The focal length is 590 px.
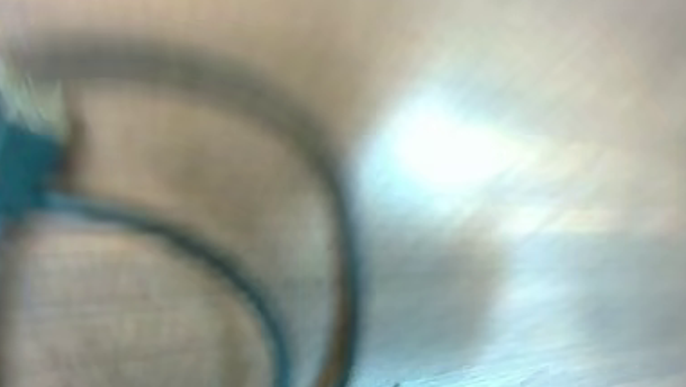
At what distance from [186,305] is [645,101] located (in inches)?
9.38

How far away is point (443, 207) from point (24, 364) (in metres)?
0.139

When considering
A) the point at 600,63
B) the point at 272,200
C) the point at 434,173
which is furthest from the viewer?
the point at 600,63

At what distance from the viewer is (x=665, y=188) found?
30.3 centimetres

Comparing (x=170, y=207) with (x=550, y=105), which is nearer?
(x=170, y=207)

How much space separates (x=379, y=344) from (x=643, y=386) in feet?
0.681

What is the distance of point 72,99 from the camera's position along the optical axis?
0.142 m

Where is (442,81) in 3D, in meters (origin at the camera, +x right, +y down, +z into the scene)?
(0.035, -0.039, 0.205)

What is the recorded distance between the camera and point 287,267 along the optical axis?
0.180 meters

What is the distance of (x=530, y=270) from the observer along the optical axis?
24.7 cm

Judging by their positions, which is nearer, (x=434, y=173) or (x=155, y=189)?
(x=155, y=189)

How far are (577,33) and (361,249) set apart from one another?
13.6cm

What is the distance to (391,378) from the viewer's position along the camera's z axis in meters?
0.209

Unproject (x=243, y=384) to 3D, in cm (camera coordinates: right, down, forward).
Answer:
(-3.0, 5.8, 17.6)

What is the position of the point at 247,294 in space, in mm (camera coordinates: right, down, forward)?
(-28, 30, 173)

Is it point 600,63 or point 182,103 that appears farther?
point 600,63

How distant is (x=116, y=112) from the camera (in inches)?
5.82

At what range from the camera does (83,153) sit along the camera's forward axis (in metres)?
0.145

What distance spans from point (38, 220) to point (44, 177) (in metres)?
0.010

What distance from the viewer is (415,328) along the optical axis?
213mm

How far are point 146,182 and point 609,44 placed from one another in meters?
0.209

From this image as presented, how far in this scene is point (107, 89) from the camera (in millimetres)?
146

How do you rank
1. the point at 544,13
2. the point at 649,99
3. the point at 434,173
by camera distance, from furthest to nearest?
the point at 649,99
the point at 544,13
the point at 434,173
